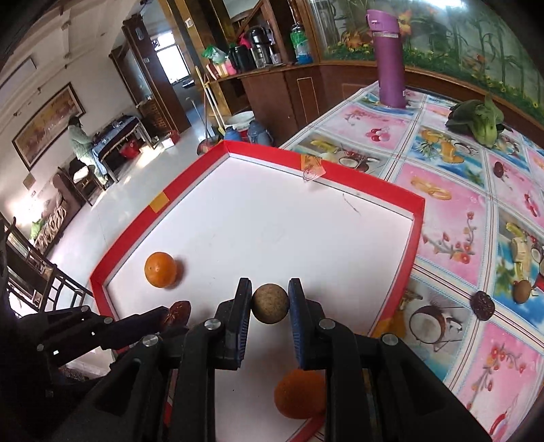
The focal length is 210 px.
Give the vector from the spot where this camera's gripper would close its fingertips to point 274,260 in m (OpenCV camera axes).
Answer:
(0.003, -0.011, 0.043)

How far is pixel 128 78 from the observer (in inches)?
105.91

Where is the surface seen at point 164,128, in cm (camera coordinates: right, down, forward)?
(-192.9, -185.6, 317.1)

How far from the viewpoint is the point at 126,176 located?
8.642 feet

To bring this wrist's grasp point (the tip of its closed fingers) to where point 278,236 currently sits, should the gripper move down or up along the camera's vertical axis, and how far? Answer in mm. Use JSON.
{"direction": "up", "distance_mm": 31}

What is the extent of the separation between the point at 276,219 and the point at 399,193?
119 mm

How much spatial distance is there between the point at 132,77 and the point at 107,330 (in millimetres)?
4848

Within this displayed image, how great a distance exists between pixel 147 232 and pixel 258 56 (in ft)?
5.452

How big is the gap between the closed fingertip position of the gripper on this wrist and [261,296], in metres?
0.021

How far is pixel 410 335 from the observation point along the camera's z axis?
0.363ft

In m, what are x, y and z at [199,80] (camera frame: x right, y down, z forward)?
(-0.674, -1.436, 1.555)

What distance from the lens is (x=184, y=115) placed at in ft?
9.753

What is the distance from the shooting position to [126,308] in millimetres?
174

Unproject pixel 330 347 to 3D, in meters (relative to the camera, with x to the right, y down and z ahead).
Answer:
(0.023, 0.044, 0.067)

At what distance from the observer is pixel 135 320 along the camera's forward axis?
0.108m

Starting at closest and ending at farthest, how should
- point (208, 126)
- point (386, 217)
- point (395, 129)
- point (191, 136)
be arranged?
1. point (386, 217)
2. point (395, 129)
3. point (208, 126)
4. point (191, 136)

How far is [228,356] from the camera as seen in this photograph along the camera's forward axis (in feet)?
0.214

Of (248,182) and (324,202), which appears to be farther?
(248,182)

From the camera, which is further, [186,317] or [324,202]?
[324,202]

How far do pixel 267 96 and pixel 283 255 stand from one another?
1.484 metres

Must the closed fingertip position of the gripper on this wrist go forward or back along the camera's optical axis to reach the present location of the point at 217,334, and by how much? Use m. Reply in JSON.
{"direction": "back", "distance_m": 0.057}

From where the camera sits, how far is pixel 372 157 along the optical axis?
239 millimetres

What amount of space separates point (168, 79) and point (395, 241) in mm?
3755

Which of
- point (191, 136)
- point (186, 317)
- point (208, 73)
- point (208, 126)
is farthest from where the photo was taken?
point (191, 136)

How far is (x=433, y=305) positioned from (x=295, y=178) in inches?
7.37

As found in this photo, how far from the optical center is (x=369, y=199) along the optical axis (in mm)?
187

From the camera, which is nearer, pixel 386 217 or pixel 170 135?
pixel 386 217
